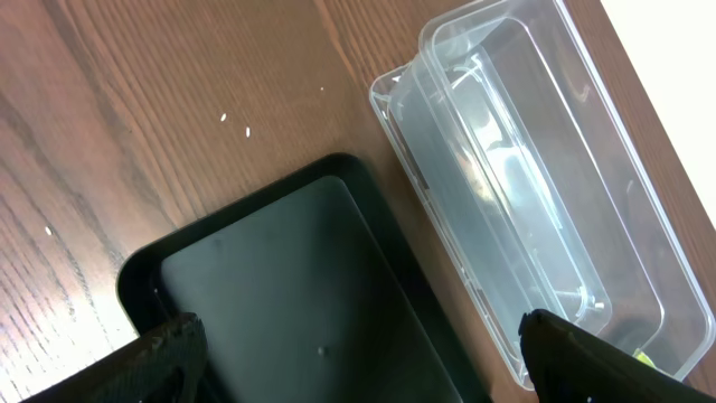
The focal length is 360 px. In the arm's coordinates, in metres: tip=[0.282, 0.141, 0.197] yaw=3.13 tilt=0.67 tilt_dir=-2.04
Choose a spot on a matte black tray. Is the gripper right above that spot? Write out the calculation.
Matte black tray: at (290, 279)
Where the gripper would land: (273, 277)
Error right in the picture ~ 0.013 m
Error up in the picture ~ -0.001 m
Picture right, in the arm's axes = (cos(yaw), sin(yaw)) = (cos(3.13), sin(3.13)) = (-1.000, 0.012)
Picture up, in the arm's axes = (-sin(yaw), cos(yaw)) = (-0.012, -1.000)
Move = error right * picture right + error up * picture up = 0.013 * (-1.000, 0.012) + (-0.001) * (-0.012, -1.000) = (-0.013, 0.001) m
Target = tip + move = (0.282, 0.141) + (-0.013, 0.001) = (0.269, 0.142) m
Distance to move = sqrt((-0.013)**2 + 0.001**2) = 0.013 m
Lined up (within 0.02 m)? 0.013 < 0.02, so yes
